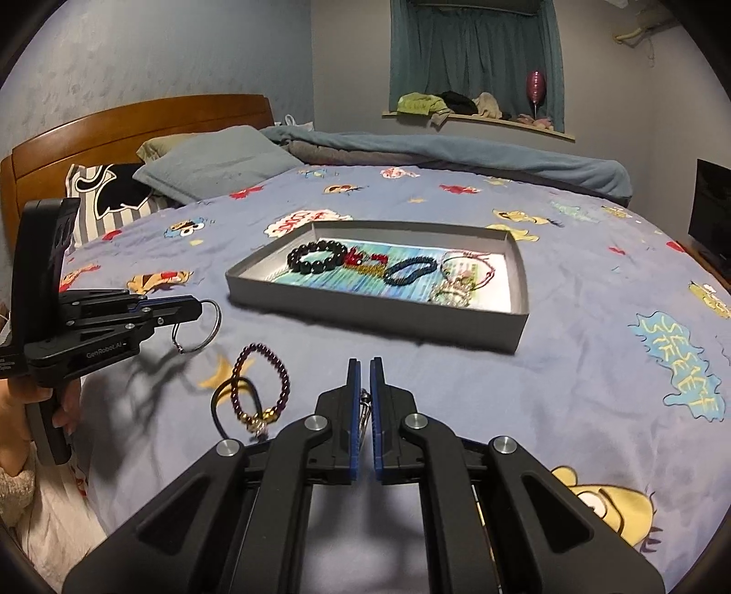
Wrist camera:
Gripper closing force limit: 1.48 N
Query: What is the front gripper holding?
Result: A small silvery metal item
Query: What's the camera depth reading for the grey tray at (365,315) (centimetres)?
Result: 22.5 cm
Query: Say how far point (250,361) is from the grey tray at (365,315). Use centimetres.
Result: 10.0 cm
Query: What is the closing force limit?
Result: 1.48 N
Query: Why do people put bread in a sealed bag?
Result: A sealed bag keeps bread from drying out too quickly.
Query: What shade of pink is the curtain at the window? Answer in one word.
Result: Teal
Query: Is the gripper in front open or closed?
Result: The gripper is nearly closed, with only a narrow gap between its jaws.
